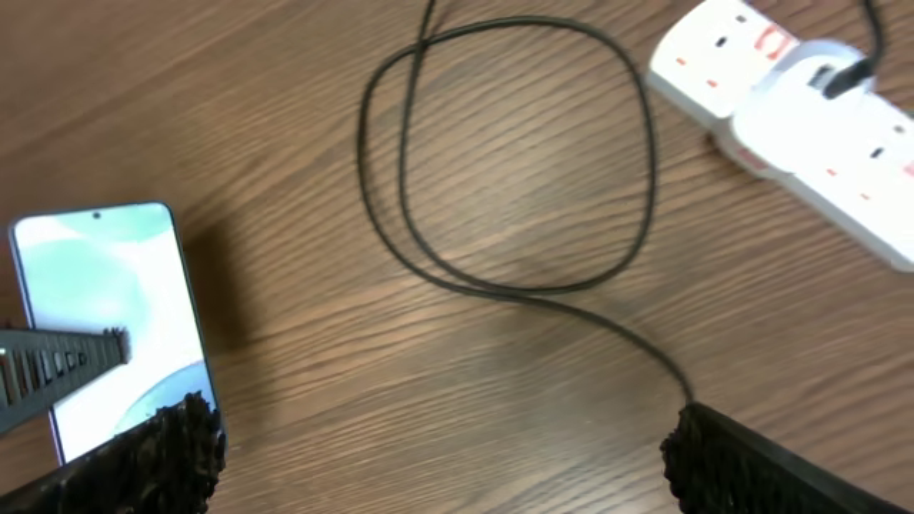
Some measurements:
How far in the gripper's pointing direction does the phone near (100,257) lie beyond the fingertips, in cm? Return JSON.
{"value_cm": 15.8}
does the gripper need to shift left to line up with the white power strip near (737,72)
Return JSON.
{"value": false}
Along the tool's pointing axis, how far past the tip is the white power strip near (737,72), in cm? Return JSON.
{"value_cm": 22.1}
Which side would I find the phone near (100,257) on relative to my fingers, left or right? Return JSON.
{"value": "left"}
